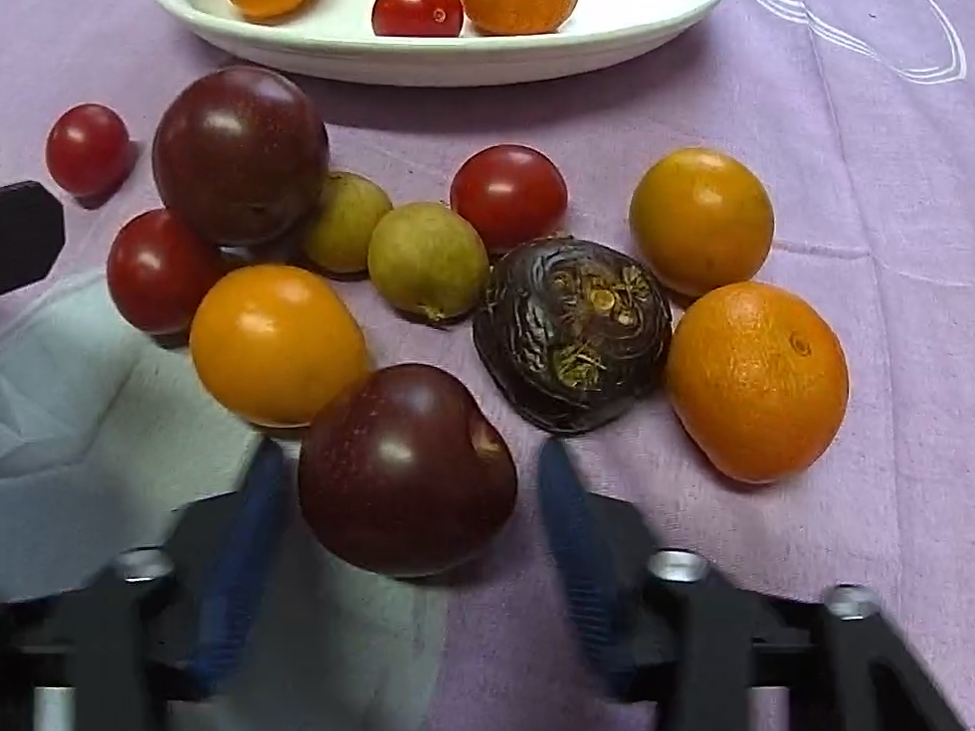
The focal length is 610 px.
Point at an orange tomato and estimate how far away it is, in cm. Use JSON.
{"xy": [279, 345], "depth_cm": 11.7}
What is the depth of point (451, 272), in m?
0.139
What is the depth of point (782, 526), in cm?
11.3
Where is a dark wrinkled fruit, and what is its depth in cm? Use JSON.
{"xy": [572, 333], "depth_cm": 12.0}
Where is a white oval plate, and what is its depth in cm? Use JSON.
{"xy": [610, 40], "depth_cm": 16.3}
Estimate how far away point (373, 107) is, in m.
0.201
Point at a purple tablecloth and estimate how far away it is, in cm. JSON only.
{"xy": [908, 214], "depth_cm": 16.1}
